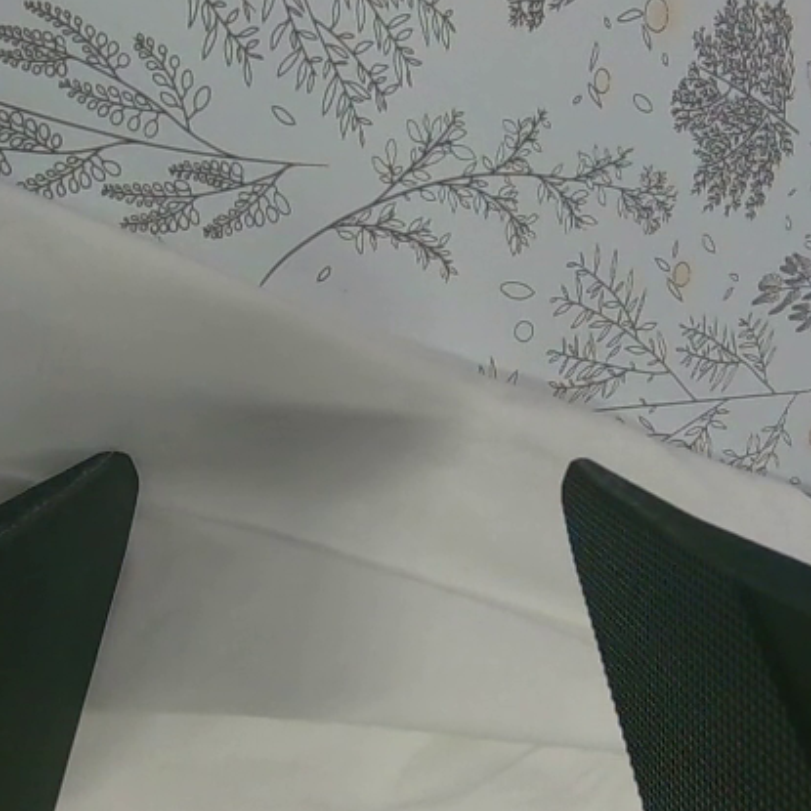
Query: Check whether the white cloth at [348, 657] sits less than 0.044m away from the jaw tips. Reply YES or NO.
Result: NO
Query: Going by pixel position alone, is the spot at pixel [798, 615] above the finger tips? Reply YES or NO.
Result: NO
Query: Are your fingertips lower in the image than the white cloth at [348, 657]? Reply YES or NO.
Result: NO
